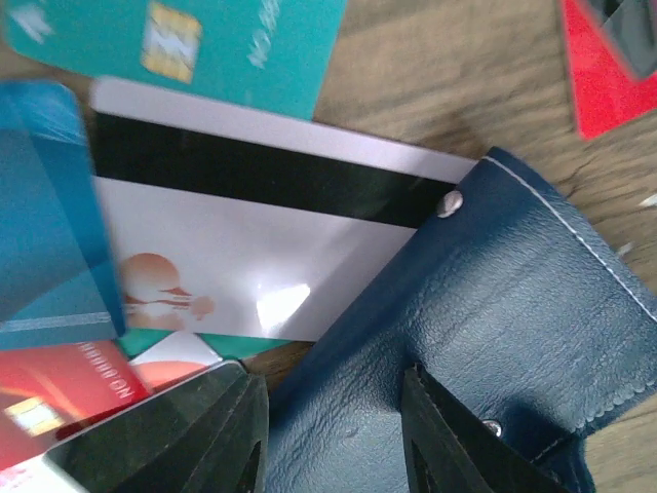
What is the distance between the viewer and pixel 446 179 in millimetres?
93

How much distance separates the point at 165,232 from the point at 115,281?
16 mm

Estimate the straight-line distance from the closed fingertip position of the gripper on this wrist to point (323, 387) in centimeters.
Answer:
0.4

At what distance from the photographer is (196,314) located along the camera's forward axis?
0.095m

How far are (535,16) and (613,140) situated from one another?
3.7 cm

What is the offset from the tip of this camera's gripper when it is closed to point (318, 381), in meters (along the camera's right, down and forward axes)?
(-0.004, -0.003, 0.001)

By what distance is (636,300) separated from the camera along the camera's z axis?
0.303 ft

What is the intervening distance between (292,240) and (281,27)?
0.043 metres

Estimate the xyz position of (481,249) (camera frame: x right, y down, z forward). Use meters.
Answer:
(0.031, 0.000, 0.084)

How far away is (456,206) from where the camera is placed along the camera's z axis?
0.281 ft

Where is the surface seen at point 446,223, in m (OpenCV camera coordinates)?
(0.024, -0.006, 0.087)

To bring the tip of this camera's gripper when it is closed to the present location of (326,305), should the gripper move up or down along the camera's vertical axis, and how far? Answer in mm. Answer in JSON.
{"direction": "up", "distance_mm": 21}

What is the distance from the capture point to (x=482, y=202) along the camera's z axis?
8.3cm

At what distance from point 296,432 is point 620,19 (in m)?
0.117

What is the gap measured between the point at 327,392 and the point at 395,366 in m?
0.017

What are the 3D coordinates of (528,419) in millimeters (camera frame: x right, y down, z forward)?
(52, 45, 106)

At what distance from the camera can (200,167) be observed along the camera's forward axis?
0.081 metres

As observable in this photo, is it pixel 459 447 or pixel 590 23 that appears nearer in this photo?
pixel 459 447

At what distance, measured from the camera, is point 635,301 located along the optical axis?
0.092 metres

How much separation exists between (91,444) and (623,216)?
0.154m

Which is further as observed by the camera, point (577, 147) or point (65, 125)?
point (577, 147)

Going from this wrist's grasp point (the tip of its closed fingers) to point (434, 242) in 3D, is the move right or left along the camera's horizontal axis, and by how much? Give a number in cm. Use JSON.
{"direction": "right", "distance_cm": 2.2}

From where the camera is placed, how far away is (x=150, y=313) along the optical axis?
0.093 metres

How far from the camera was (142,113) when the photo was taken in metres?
0.075
